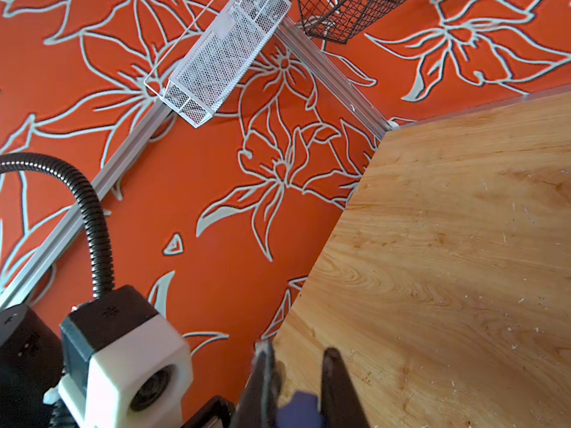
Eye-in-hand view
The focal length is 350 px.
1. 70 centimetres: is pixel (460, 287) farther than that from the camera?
no
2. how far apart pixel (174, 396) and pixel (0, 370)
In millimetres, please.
102
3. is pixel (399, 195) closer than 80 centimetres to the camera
yes
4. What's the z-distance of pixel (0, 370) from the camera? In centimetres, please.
19.3
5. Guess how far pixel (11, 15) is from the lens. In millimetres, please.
573
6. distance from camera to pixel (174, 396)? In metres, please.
0.159
